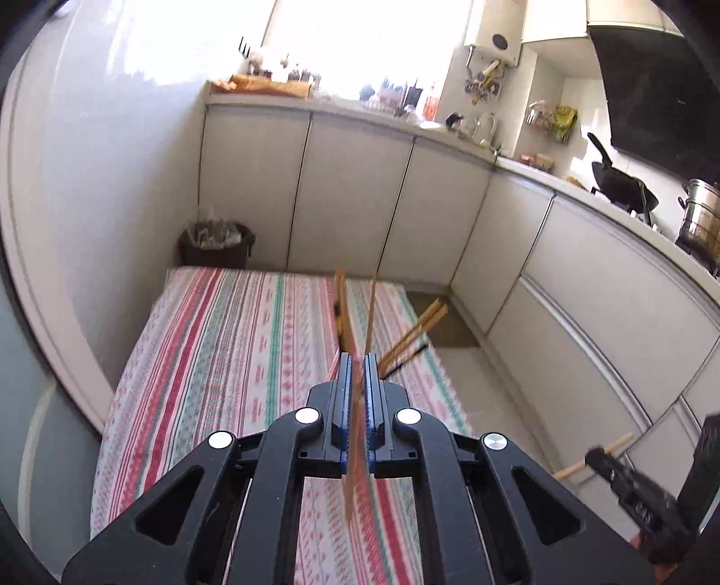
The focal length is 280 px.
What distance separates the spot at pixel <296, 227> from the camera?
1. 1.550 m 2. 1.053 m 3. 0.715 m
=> 2
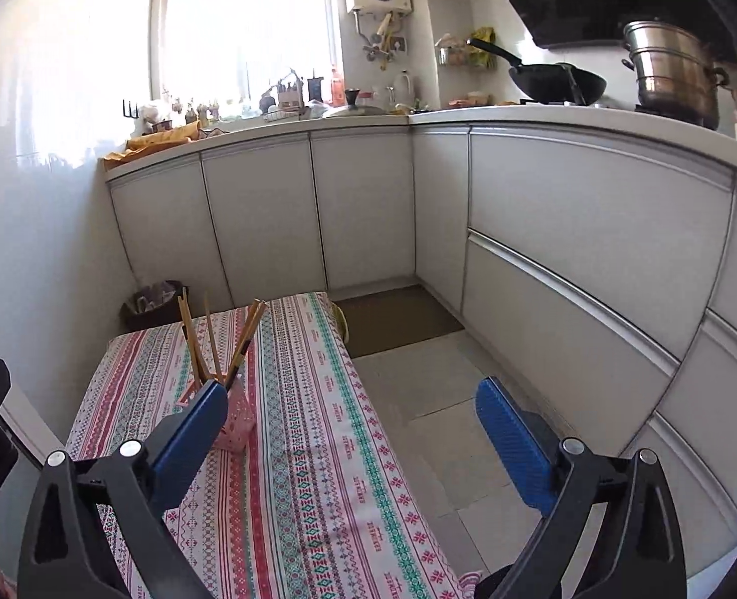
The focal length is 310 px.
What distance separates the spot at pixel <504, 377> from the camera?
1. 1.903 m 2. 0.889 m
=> 2
